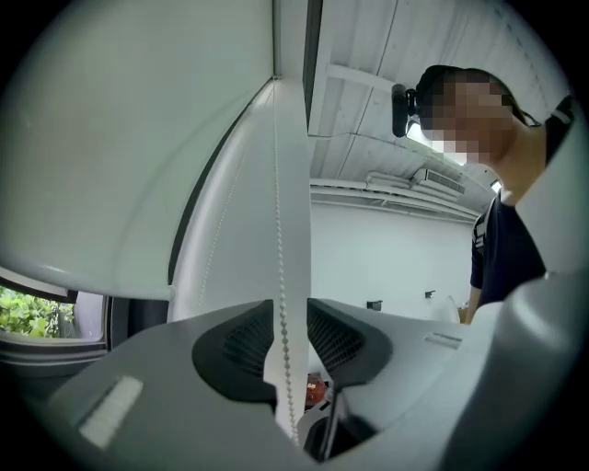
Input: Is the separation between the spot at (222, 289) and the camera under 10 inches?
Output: yes
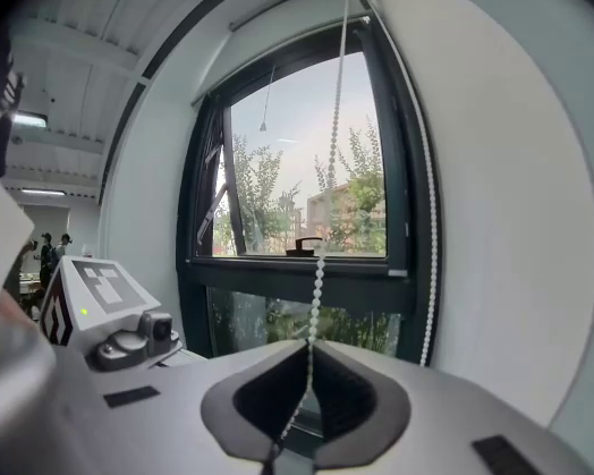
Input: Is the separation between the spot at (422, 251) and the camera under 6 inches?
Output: no
